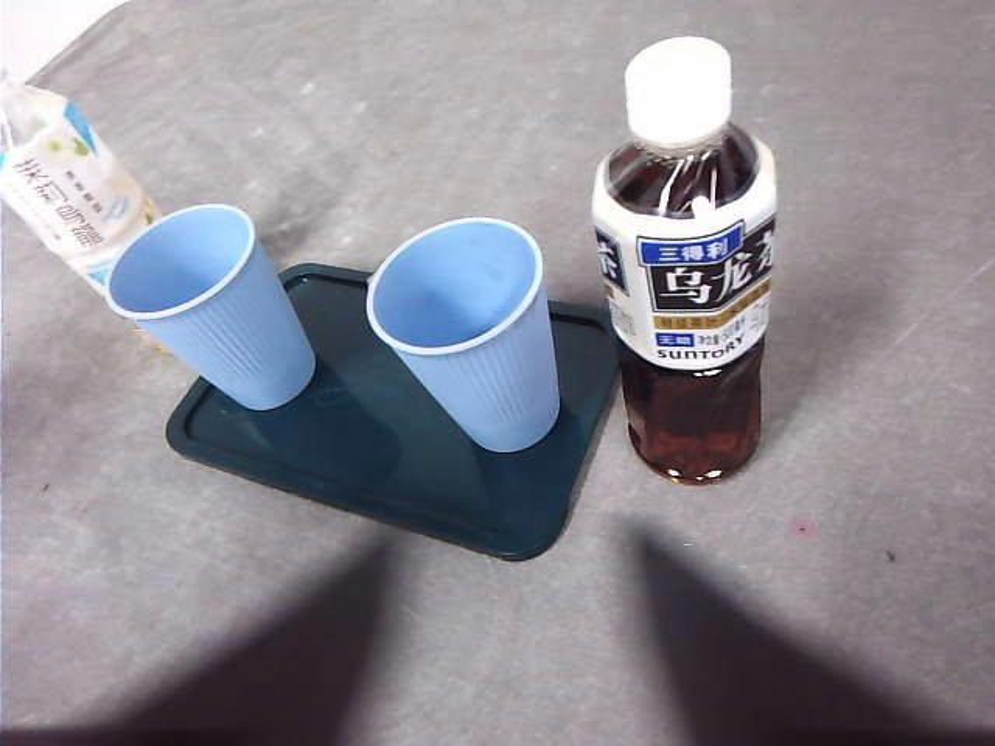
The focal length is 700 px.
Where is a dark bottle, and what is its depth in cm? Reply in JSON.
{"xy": [684, 296], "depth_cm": 24.2}
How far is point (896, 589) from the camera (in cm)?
30.3
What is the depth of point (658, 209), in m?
0.222
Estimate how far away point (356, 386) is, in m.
0.425
